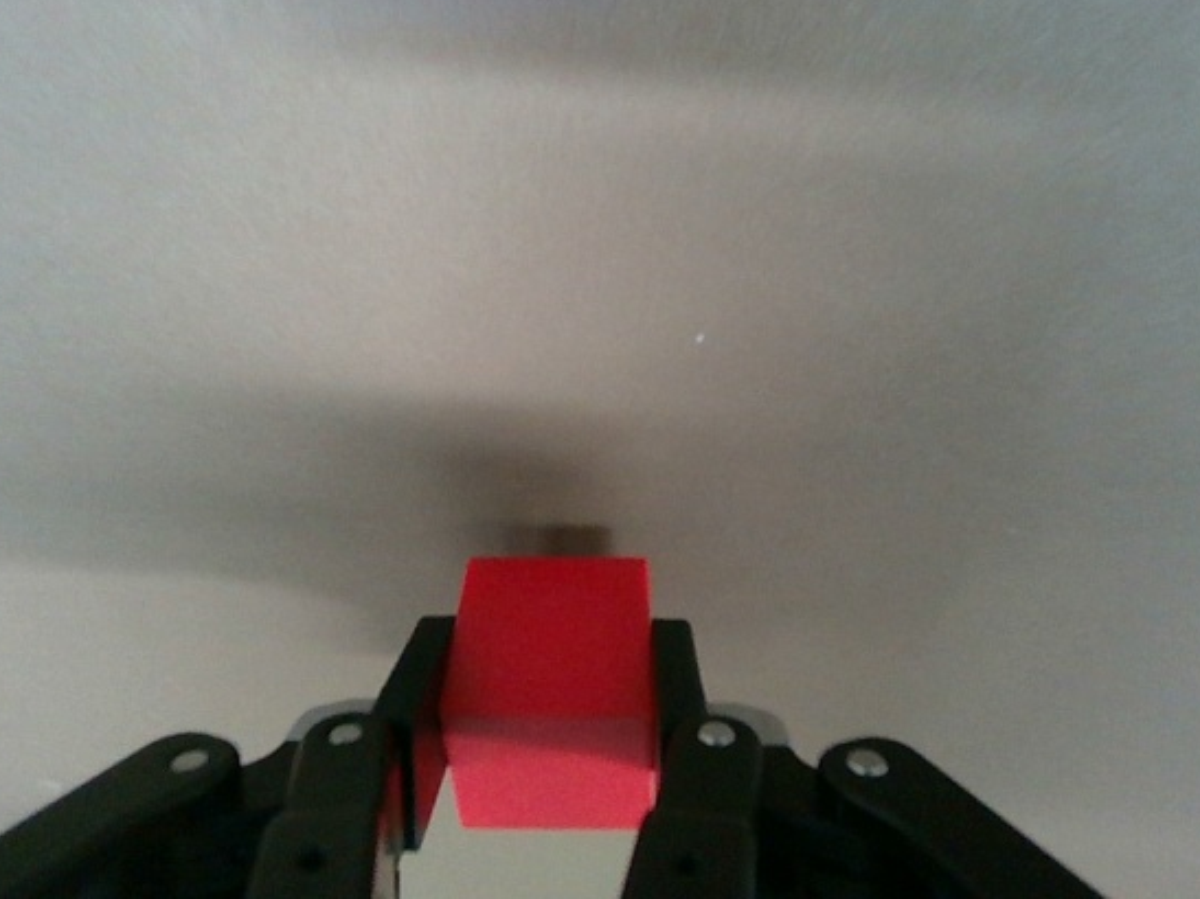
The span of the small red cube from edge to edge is 3.3 cm.
